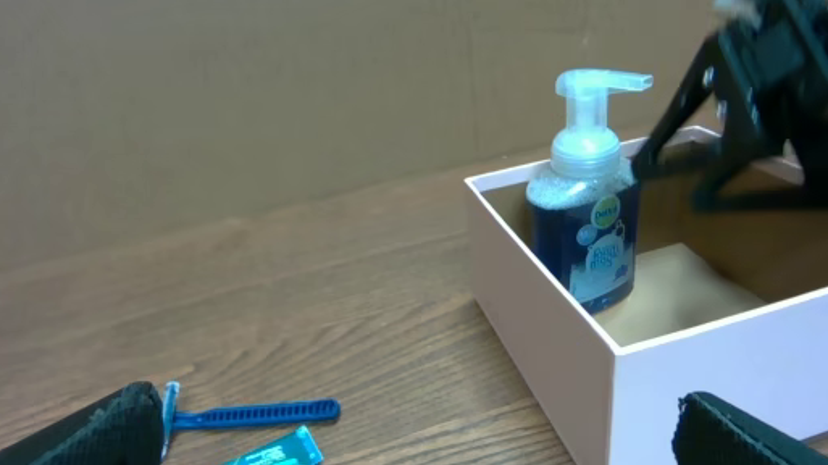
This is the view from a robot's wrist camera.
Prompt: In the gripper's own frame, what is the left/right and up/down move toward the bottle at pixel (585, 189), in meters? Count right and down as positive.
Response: [0.098, 0.049]

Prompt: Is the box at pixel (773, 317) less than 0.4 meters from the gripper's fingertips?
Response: yes

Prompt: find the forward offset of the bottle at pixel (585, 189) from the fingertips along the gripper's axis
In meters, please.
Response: 0.224

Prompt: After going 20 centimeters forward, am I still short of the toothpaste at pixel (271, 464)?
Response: no

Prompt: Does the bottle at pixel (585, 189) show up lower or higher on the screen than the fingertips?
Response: higher

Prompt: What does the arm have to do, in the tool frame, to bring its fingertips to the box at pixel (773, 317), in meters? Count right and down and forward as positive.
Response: [0.142, 0.054, 0.101]

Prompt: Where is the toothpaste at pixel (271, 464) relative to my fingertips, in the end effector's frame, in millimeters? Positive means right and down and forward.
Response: [-83, 171, 127]

